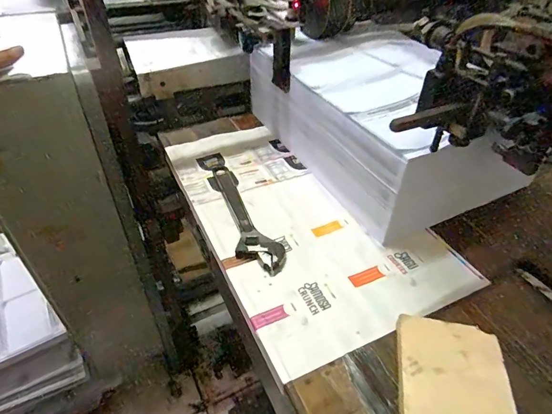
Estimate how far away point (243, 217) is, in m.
0.55
